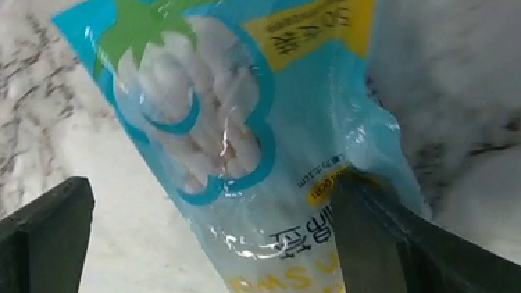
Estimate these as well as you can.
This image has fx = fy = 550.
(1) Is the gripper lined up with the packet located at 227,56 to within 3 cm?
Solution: Nope.
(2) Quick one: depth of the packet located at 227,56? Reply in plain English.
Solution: In camera coordinates, the packet located at 227,56 has a depth of 12 cm.
